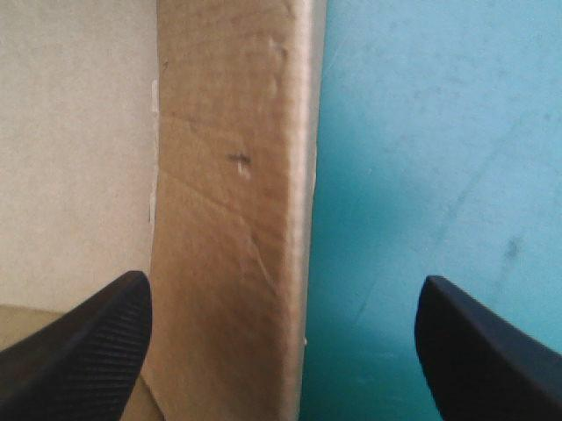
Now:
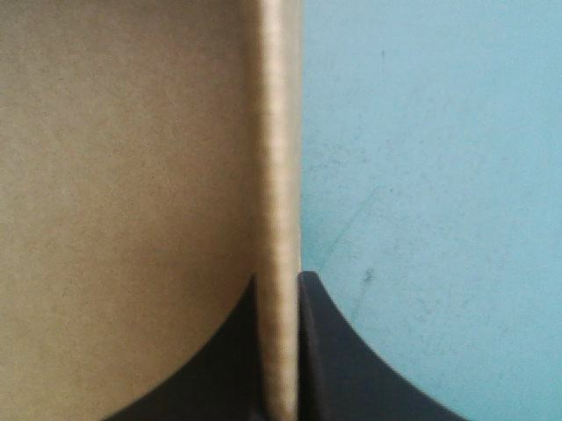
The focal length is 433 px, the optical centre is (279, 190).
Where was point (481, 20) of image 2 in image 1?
out of view
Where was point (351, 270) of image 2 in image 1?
[486, 241]
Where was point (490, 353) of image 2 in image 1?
out of view
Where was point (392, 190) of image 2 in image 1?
[550, 119]
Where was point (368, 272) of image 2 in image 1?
[512, 243]
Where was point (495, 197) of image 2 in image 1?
out of view
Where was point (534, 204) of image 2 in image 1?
out of view
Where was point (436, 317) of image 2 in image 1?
out of view
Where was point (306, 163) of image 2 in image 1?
[411, 90]
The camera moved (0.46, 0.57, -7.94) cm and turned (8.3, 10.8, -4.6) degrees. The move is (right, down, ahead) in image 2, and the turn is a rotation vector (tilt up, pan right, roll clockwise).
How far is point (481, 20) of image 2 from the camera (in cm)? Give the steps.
In image 1: out of view, so can't triangulate
Estimated depth ≈ 27.8 cm
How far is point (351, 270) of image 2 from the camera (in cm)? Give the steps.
In image 1: (486, 241)
Lens distortion: small
Without the rotation = (486, 241) rotated by (-8.3, -10.8, 4.6) degrees = (391, 313)
Shift in y = 313 − 270 = 43 px
Pixels from centre = 313 − 190 = 123 px
Depth = (focal length × move down − pixels from centre × move ahead) / shift = (433 × 0.57 − 123 × (-7.94)) / 43 = (246.81 − (-976.62)) / 43 = 1223.43 / 43 = 28.5 cm
